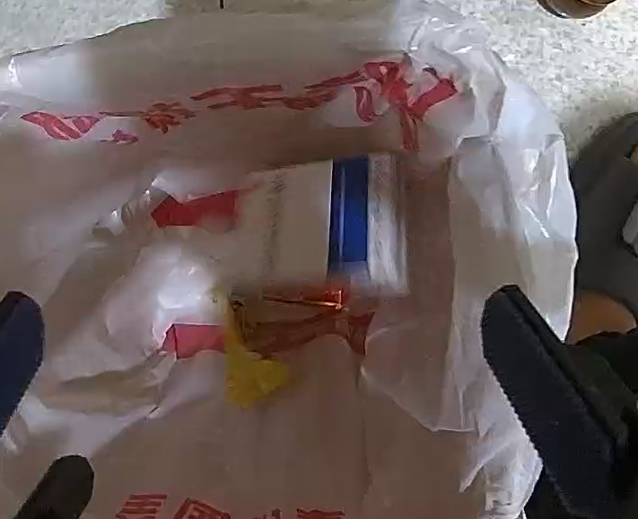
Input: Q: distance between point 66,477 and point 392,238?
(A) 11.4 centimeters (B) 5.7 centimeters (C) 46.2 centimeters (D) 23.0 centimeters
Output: D
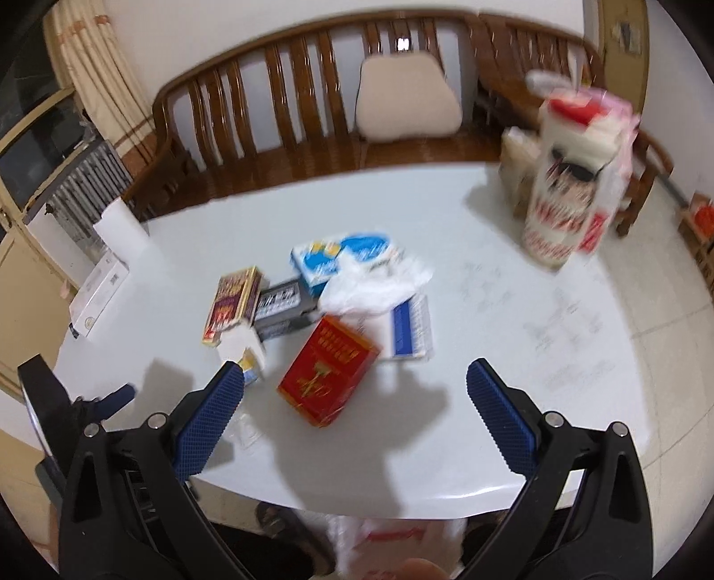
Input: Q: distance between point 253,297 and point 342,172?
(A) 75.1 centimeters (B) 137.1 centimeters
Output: A
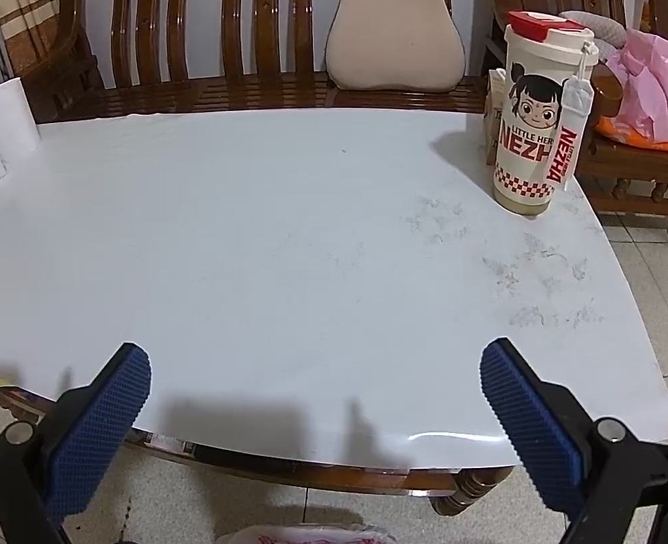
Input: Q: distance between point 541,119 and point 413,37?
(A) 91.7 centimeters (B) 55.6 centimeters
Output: A
